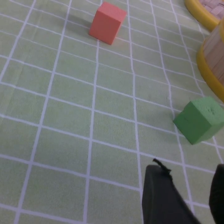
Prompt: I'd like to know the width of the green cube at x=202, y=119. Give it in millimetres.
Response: Approximately 49 mm.

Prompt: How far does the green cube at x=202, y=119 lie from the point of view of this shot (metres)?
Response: Approximately 0.284 m.

